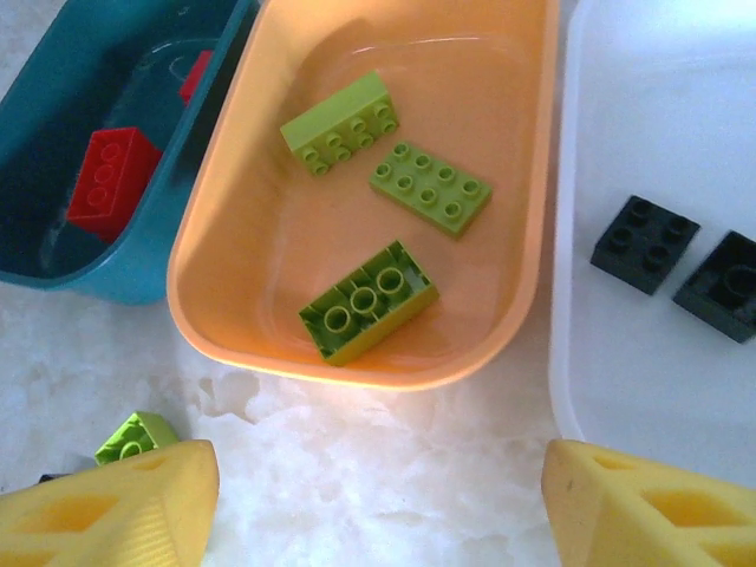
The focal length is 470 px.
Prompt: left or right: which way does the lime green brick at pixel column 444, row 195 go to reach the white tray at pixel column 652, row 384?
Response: right

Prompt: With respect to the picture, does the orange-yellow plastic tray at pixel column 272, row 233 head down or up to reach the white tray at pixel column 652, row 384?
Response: down

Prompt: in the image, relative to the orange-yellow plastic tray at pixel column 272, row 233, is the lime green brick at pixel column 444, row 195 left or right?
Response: right

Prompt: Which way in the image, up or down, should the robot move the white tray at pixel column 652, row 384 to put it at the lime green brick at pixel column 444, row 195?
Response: up

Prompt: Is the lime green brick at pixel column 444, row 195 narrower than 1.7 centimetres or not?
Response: No

